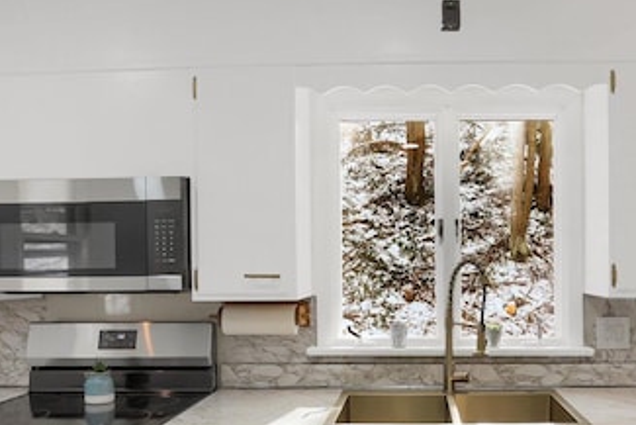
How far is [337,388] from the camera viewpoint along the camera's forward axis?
283 cm

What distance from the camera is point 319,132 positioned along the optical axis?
302 cm

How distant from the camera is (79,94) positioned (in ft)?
9.09

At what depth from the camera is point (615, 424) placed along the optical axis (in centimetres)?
210

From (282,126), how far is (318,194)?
1.51 ft

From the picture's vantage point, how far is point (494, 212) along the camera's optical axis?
116 inches

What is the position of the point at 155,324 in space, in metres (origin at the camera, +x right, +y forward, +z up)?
(-0.68, 2.95, -0.48)

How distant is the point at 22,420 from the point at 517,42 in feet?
7.33

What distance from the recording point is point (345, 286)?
9.93ft

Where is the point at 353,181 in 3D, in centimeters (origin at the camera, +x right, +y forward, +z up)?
(16, 305, 13)

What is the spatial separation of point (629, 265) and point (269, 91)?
150 centimetres

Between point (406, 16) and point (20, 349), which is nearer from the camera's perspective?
point (406, 16)

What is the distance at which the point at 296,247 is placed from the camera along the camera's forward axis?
262cm

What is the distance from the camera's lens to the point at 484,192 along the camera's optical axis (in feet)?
9.69

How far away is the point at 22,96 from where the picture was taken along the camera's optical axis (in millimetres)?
2809

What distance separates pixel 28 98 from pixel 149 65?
0.49 meters

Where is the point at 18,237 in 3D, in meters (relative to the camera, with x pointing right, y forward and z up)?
(-1.12, 2.73, -0.11)

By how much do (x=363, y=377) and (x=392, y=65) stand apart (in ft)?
4.17

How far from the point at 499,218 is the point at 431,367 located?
722 mm
